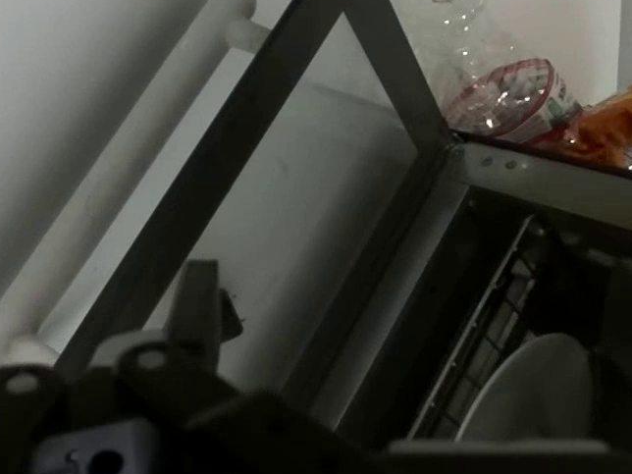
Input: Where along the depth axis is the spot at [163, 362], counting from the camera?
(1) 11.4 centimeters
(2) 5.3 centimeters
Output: (1) 11.4 centimeters
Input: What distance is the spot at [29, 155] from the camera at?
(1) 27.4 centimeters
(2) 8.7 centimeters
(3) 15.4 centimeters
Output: (1) 27.4 centimeters
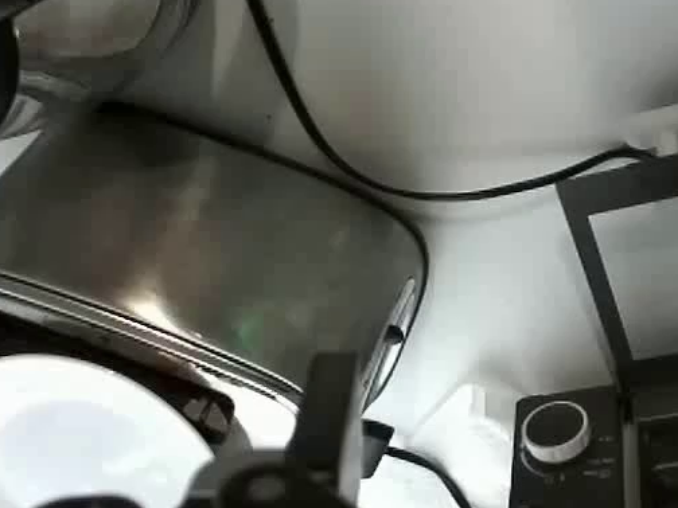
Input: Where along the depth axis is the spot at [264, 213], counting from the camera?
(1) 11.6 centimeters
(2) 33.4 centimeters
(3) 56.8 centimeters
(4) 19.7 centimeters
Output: (3) 56.8 centimeters
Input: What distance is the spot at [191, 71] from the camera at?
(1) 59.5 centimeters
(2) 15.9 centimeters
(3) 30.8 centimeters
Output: (1) 59.5 centimeters
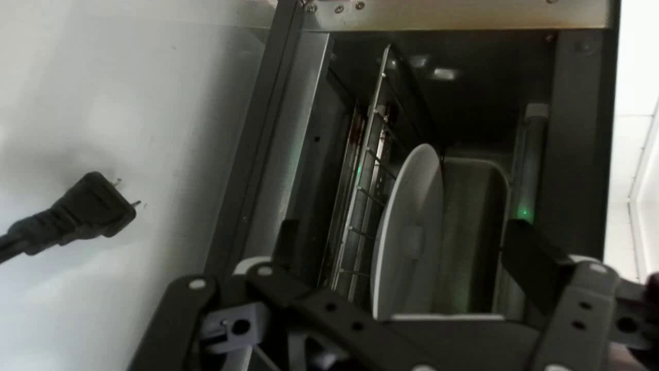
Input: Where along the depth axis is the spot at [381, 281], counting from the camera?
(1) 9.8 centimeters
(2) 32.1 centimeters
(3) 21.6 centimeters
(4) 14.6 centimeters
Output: (3) 21.6 centimeters
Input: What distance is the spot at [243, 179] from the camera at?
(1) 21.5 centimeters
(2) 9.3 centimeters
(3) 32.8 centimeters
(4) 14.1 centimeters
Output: (1) 21.5 centimeters
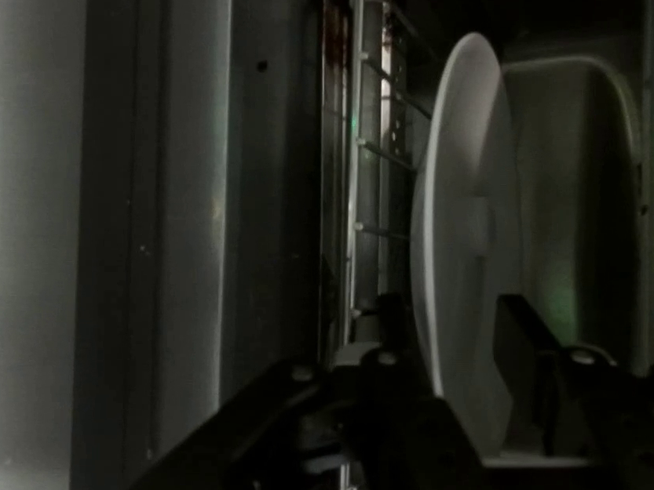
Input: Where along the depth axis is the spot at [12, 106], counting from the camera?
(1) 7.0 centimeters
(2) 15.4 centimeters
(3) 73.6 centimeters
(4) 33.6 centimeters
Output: (2) 15.4 centimeters
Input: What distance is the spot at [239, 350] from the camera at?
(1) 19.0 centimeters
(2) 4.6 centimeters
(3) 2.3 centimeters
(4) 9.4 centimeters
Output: (1) 19.0 centimeters
